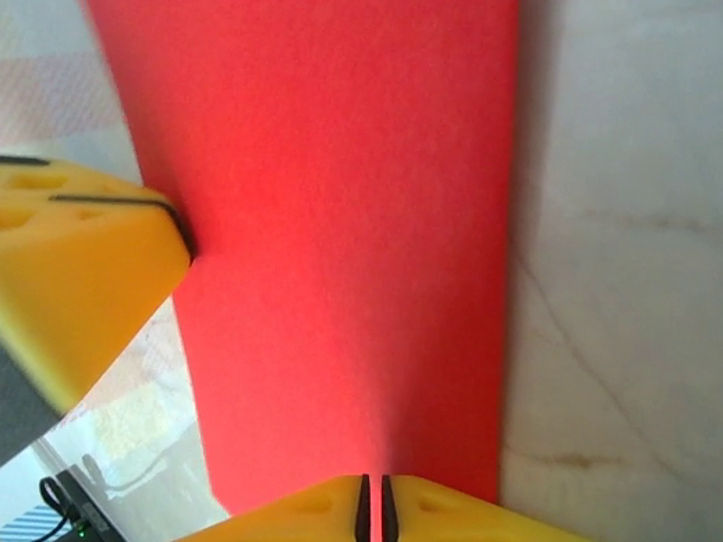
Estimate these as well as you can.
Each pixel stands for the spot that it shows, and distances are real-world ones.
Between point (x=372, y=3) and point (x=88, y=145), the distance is 10.6 cm.
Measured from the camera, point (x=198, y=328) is 13.2 cm away.
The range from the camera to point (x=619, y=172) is 4.9 cm.
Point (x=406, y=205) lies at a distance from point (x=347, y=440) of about 5.0 cm.
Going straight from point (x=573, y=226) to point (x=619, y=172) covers 0.7 cm.
